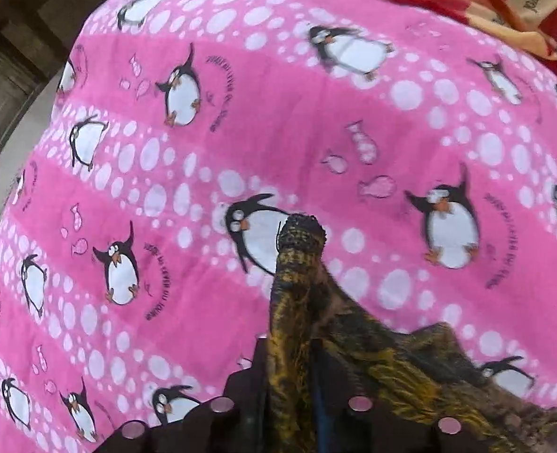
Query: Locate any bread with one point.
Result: I don't see the bread anywhere in the frame.
